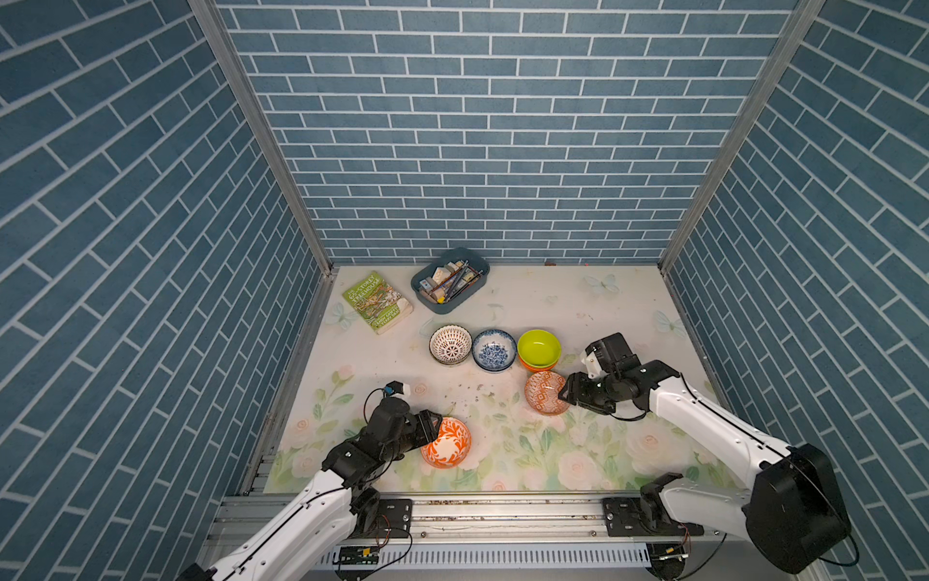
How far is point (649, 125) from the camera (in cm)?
90.3
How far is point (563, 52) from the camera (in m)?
0.78
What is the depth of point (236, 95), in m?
0.81
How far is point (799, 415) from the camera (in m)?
0.75
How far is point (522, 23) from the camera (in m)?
0.74
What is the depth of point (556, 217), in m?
1.11
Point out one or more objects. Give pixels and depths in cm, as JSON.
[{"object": "large blue floral bowl", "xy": [493, 350], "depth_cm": 98.8}, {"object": "orange plastic bowl", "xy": [530, 367], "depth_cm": 91.7}, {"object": "maroon patterned white bowl", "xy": [449, 344], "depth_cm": 99.5}, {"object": "lime green plastic bowl", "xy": [538, 349], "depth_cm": 98.5}, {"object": "teal plastic bin", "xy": [457, 278], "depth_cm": 116.0}, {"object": "aluminium mounting rail", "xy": [438, 520], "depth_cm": 76.3}]
